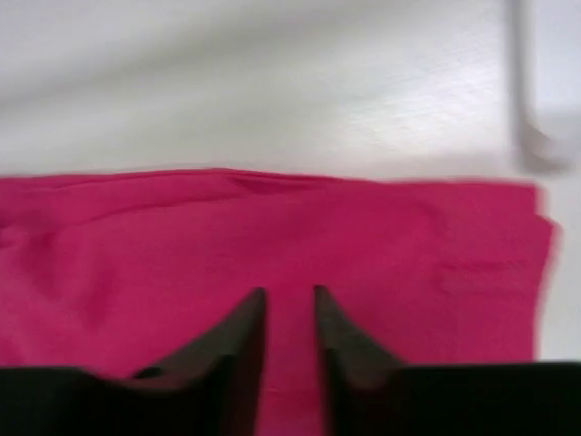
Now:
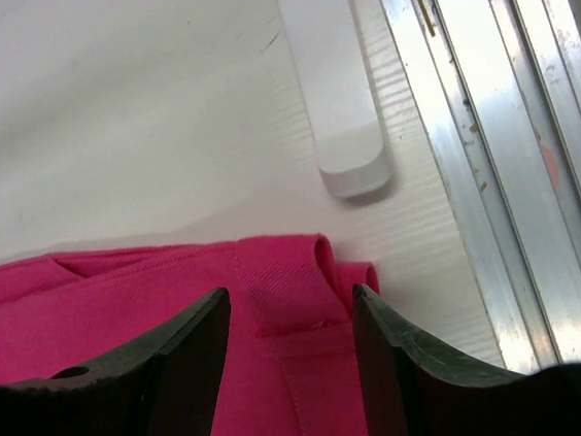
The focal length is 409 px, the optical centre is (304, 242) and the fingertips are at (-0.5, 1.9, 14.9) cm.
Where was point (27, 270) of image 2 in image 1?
[188, 180]
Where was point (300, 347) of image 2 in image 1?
[481, 283]
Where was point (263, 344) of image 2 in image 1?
[442, 276]
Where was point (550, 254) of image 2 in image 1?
out of view
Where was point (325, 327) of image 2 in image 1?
[514, 269]
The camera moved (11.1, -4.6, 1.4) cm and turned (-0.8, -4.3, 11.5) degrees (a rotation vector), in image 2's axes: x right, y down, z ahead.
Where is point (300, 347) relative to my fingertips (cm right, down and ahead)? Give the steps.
Same point in image 1: (481, 283)
Lens distortion: small
Without the rotation = (481, 283) rotated by (0.8, 4.3, -11.5) degrees = (523, 238)
Disparity in x = 523 - 300 = 223 px
Pixels from centre = 523 - 304 = 219 px
Depth = (focal length * move right - pixels from centre * move ahead) / disparity = (409 * 11.1 - 219 * 1.4) / 223 = (4539.9 - 306.6) / 223 = 4233.3 / 223 = 19.0 cm
Right of the camera = (x - centre x) * depth / focal length = (300 - 304) * 19.0 / 409 = -0.2 cm
Down from the camera = (y - centre y) * depth / focal length = (347 - 242) * 19.0 / 409 = 4.9 cm
Offset = (right, down, depth) - fingertips = (-0.2, 4.9, 19.0) - (-0.5, 1.9, 14.9) = (0.3, 3.0, 4.1) cm
If I closed now, would that point be between the fingertips? no
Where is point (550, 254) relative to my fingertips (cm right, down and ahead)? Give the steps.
Same point in image 1: out of view, so can't triangulate
Estimated depth: about 18.0 cm
Right of the camera: about 11.0 cm
Down from the camera: about 0.5 cm
Offset = (right, down, depth) - fingertips = (11.0, 0.5, 18.0) - (-0.5, 1.9, 14.9) = (11.5, -1.4, 3.1) cm
If I closed now, would that point be between the fingertips? no
